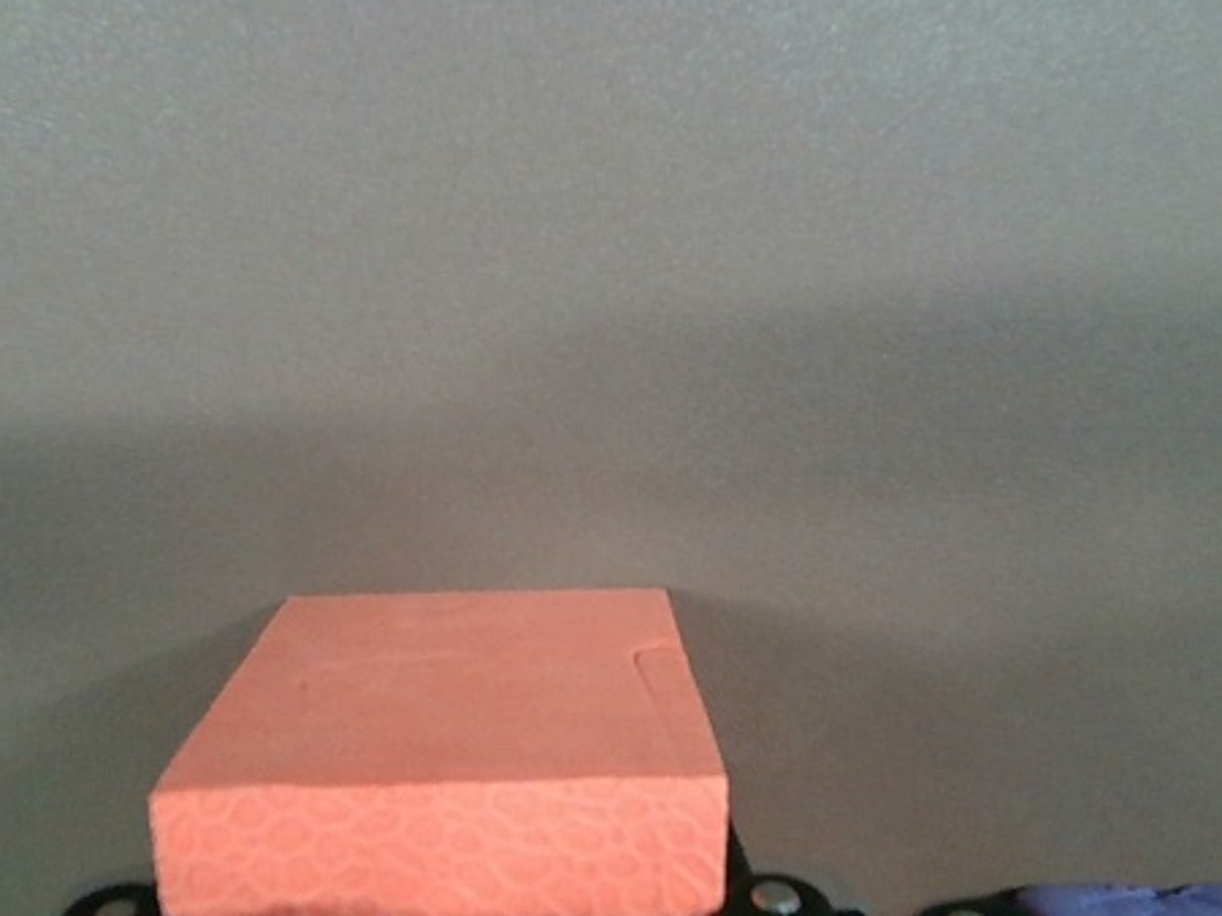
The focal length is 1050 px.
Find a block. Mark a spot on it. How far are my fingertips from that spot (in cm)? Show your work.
Where the fingertips would meet: pixel (473, 795), depth ≈ 16.4 cm
Block: pixel (443, 808), depth ≈ 10.4 cm
Ahead = object depth − fingertip depth = 10.4 − 16.4 = -6.0 cm
Right of the fingertips ≈ 0.1 cm
Down from the fingertips ≈ -2.1 cm
Total distance = √(ahead² + right² + down²) = √((-6.0)² + 0.1² + (-2.1)²) = 6.4 cm
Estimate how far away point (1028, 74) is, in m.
0.15
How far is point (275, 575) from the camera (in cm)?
16.4
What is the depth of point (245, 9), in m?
0.15
